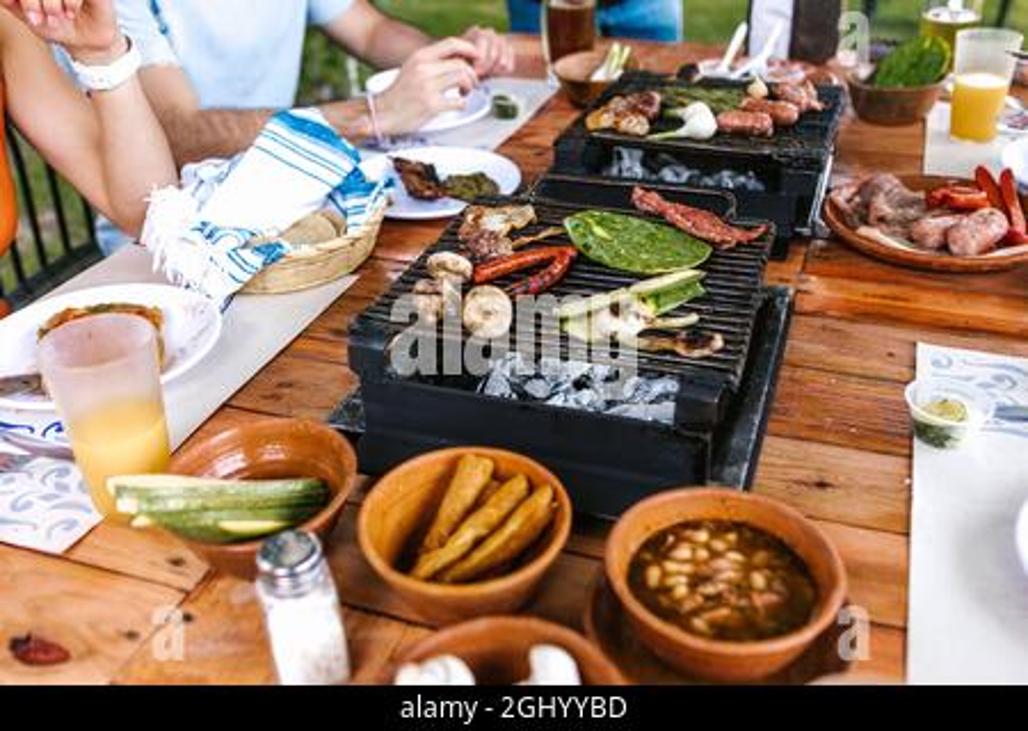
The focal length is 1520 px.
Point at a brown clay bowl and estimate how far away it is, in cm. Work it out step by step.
Pixel: (508, 649)
Opposite edges: (403, 652), (606, 656)
Apparent span = √((606 - 403)² + (656 - 652)²) = 203 px
Actual span ≈ 12.2 cm
Depth = focal length · actual span / apparent span = 1520 · 12.2 / 203 = 91.3 cm
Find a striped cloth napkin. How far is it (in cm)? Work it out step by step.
Pixel: (254, 204)
Opposite edges: (154, 259), (355, 149)
Apparent span = √((355 - 154)² + (259 - 149)²) = 229 px
Actual span ≈ 21.5 cm
Depth = focal length · actual span / apparent span = 1520 · 21.5 / 229 = 142.7 cm
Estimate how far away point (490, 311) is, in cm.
109.1
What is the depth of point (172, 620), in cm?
100.5
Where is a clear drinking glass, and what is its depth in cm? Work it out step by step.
Pixel: (108, 398)
Opposite edges: (92, 316), (115, 512)
Apparent span = √((115 - 92)² + (512 - 316)²) = 197 px
Actual span ≈ 13.8 cm
Depth = focal length · actual span / apparent span = 1520 · 13.8 / 197 = 106.5 cm
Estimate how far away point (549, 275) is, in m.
1.16
